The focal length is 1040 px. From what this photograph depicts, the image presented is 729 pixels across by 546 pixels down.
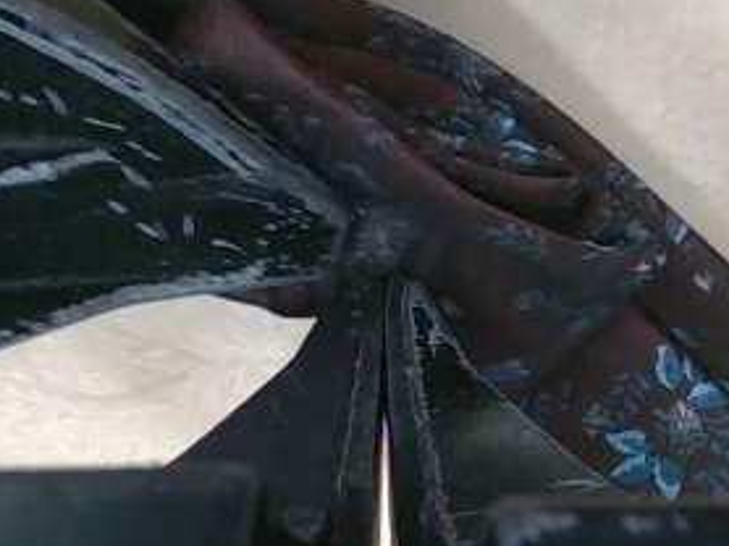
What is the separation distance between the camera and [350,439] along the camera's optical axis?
9.3cm

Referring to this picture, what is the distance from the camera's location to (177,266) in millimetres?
128

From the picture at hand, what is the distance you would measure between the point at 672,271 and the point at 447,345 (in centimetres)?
4.8

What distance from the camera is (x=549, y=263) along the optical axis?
0.480 feet

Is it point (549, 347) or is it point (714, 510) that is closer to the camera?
point (714, 510)

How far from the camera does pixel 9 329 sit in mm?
119

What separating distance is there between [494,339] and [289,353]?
1.77 inches

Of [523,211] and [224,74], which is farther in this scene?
[523,211]

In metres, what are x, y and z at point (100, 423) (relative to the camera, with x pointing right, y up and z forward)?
(-0.050, -0.029, 0.202)

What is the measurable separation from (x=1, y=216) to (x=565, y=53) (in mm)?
86

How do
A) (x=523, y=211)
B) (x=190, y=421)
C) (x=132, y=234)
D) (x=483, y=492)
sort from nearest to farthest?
(x=483, y=492) < (x=132, y=234) < (x=523, y=211) < (x=190, y=421)

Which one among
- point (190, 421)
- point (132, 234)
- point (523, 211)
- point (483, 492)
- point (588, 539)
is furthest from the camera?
point (190, 421)

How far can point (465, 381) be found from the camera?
0.109 meters

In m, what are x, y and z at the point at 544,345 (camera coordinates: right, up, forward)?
(0.027, -0.011, 0.155)

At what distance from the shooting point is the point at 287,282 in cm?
13.8

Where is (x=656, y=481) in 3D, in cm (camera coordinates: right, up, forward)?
(4.4, -3.1, 15.6)

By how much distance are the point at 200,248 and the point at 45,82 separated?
3.3 cm

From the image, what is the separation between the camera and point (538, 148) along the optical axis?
0.493ft

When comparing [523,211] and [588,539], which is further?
[523,211]

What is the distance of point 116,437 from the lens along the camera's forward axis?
202 mm

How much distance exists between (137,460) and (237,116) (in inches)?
3.87

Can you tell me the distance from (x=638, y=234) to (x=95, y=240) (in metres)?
0.077

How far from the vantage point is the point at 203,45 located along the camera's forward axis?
12.3 cm
